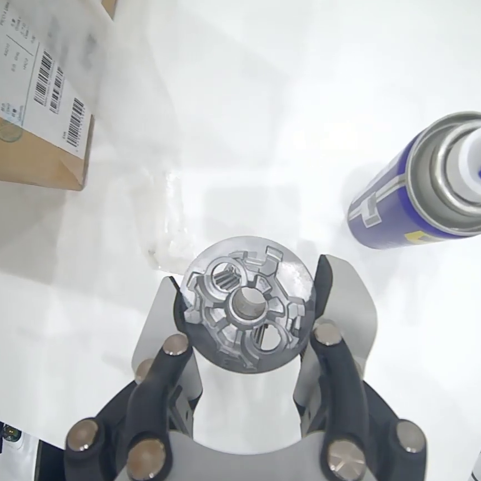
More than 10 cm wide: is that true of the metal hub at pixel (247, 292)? No.
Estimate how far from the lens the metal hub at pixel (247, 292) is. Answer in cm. 10.0
